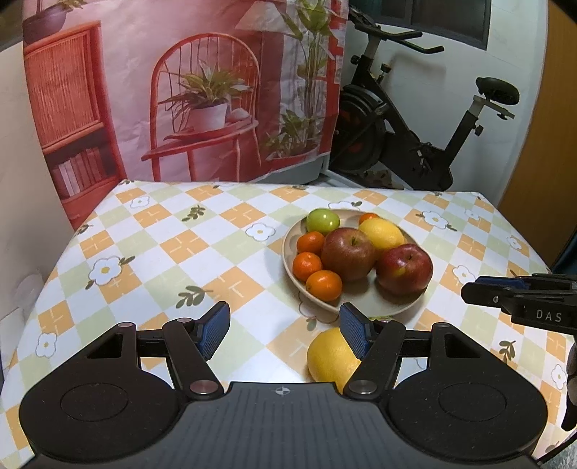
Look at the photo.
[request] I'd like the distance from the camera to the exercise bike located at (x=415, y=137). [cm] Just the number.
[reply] 99.2
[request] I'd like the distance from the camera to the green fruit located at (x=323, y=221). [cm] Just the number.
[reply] 36.1
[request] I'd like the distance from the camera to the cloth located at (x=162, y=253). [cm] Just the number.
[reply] 36.0
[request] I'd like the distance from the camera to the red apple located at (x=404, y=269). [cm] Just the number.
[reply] 27.7
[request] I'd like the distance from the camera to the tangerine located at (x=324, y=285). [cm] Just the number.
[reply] 28.6
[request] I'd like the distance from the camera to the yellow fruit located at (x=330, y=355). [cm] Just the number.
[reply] 20.9
